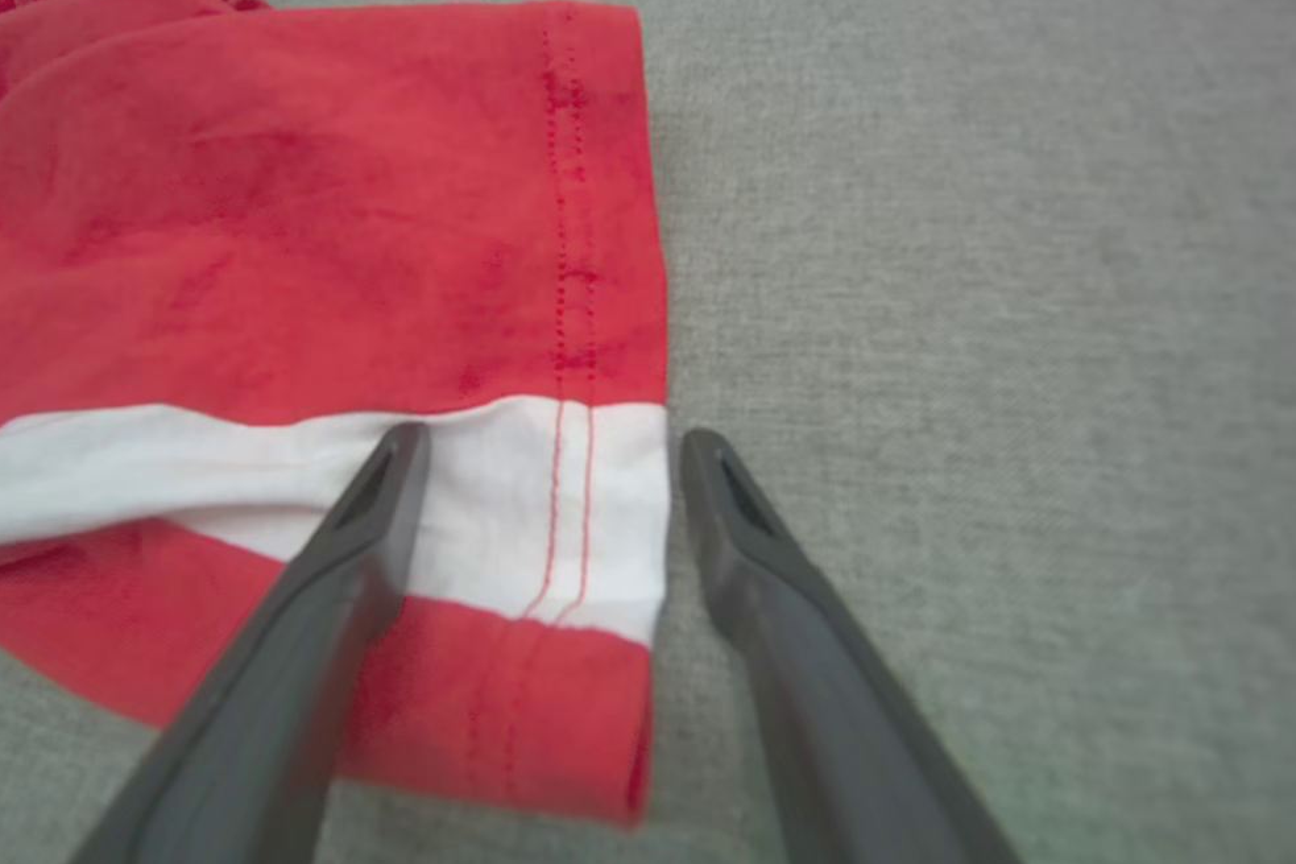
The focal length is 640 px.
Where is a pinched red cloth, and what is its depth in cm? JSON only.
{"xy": [162, 230], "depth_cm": 13.2}
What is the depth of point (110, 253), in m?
0.132
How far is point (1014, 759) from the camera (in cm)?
7.1
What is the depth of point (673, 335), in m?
0.109
